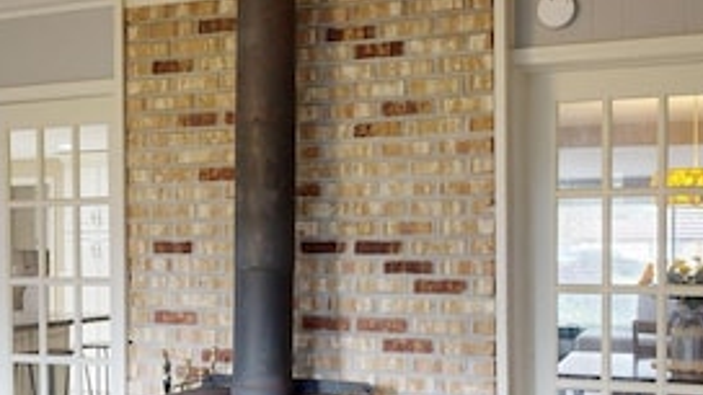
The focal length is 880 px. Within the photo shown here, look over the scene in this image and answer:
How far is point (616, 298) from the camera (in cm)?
294

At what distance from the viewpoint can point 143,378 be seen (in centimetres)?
340

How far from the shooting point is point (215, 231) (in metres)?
3.32

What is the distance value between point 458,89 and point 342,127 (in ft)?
1.45

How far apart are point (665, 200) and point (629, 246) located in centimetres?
19

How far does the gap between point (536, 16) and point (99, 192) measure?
1.93 meters

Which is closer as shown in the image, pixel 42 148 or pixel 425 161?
pixel 425 161

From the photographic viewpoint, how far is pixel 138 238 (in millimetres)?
3441

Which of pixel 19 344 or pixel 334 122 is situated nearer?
pixel 334 122

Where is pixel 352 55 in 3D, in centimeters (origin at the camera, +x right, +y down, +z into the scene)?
(1, -50, 314)

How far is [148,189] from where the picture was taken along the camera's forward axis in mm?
3427

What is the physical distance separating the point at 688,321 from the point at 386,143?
3.90 feet

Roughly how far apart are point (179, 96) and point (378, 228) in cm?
94

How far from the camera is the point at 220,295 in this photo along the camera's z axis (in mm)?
3299

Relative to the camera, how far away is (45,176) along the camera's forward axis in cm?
383

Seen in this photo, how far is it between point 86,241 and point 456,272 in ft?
5.46

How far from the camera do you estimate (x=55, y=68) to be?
12.3 ft

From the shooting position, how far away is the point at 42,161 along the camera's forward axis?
12.6 ft

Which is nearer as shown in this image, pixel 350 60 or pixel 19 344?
pixel 350 60

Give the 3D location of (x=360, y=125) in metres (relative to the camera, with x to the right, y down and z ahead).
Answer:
(0.03, -0.25, 3.12)

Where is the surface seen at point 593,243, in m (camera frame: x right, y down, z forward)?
(0.83, 0.16, 2.98)
